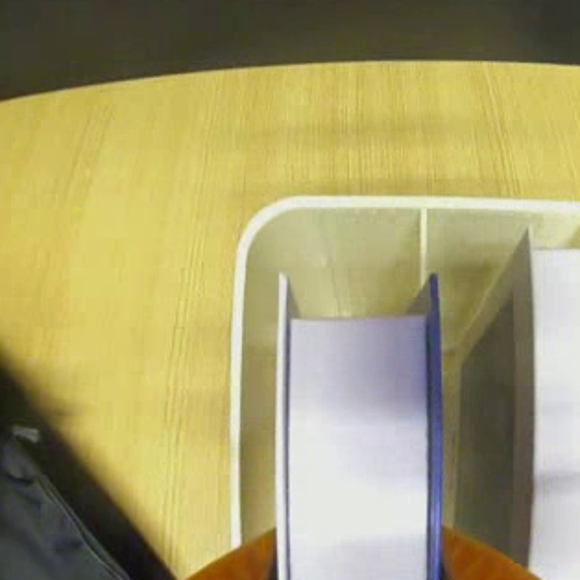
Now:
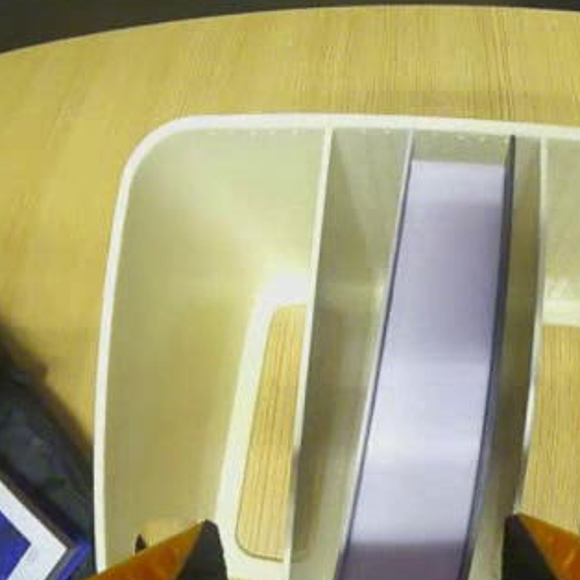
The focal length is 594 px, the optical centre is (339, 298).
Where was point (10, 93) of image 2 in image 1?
[16, 143]
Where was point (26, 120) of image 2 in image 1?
[38, 173]
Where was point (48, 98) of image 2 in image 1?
[60, 149]
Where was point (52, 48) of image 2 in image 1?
[55, 97]
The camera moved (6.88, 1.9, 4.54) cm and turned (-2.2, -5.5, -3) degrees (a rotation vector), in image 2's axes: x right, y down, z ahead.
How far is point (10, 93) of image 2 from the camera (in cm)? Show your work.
Match in image 1: (16, 143)
Lens distortion: too large to triangulate
Depth by eye ~ 53.3 cm
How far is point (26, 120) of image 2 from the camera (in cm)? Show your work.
Match in image 1: (38, 173)
Lens distortion: too large to triangulate
Depth by eye ~ 51.0 cm
